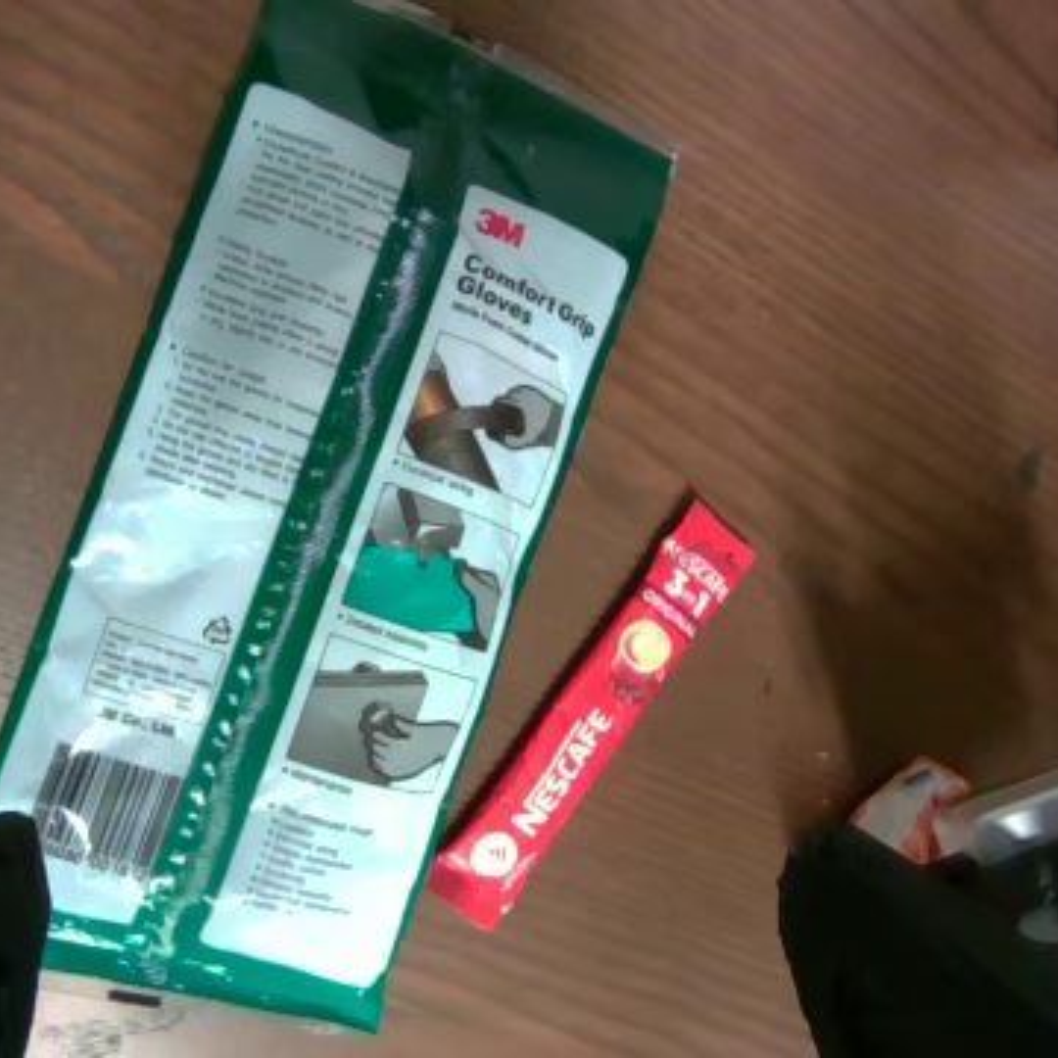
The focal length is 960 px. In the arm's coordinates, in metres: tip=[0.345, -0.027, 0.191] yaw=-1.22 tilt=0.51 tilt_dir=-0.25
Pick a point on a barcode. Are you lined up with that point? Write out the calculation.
Barcode: at (101, 803)
Where the gripper would land: (206, 619)
Offset right in the picture ≈ -0.029 m
Offset up in the picture ≈ -0.051 m
Picture right, in the arm's axes = (cos(yaw), sin(yaw)) = (cos(-1.22), sin(-1.22)) = (0.344, -0.939)
Picture up, in the arm's axes = (-sin(yaw), cos(yaw)) = (0.939, 0.344)
Move = offset right × picture right + offset up × picture up = -0.029 × (0.344, -0.939) + (-0.051) × (0.939, 0.344) = (-0.058, 0.010) m
Goal = tip + move = (0.345, -0.027) + (-0.058, 0.010) = (0.287, -0.017) m
Length of the move = √((-0.058)² + 0.010²) = 0.059 m
Lined up (within 0.02 m)? 0.059 ≥ 0.02, so no
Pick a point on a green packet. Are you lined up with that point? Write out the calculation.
Green packet: at (421, 218)
Where the gripper would land: (206, 619)
Offset right in the picture ≈ 0.061 m
Offset up in the picture ≈ 0.118 m
Picture right, in the arm's axes = (cos(yaw), sin(yaw)) = (cos(-1.22), sin(-1.22)) = (0.344, -0.939)
Picture up, in the arm's axes = (-sin(yaw), cos(yaw)) = (0.939, 0.344)
Move = offset right × picture right + offset up × picture up = 0.061 × (0.344, -0.939) + 0.118 × (0.939, 0.344) = (0.132, -0.017) m
Goal = tip + move = (0.345, -0.027) + (0.132, -0.017) = (0.477, -0.044) m
Length of the move = √(0.132² + (-0.017)²) = 0.133 m
Lined up (within 0.02 m)? 0.133 ≥ 0.02, so no
